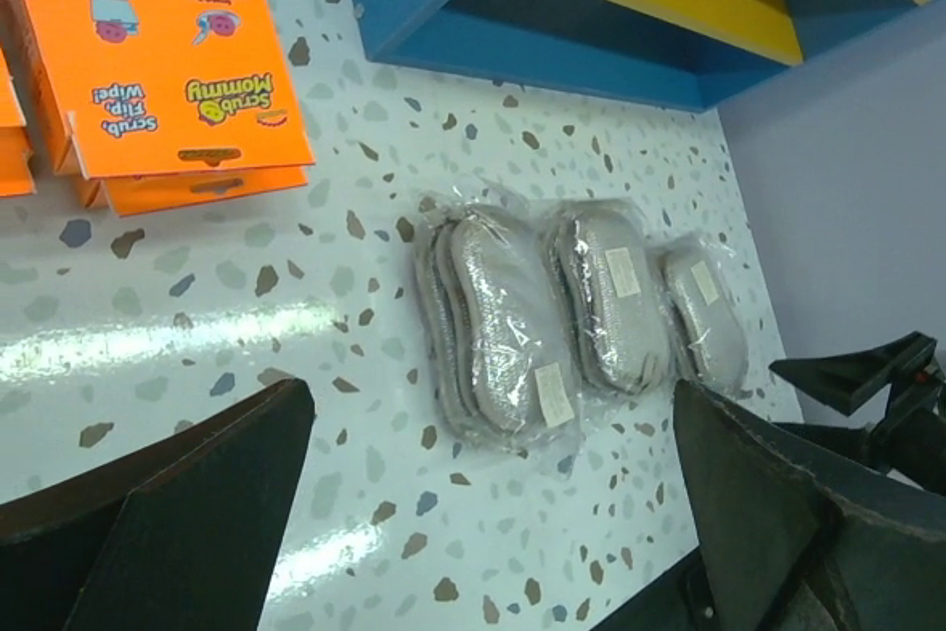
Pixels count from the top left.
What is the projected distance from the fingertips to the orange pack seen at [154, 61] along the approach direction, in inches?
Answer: Roughly 6.8 inches.
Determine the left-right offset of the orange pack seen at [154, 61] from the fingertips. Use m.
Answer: 0.151 metres to the left, more or less.
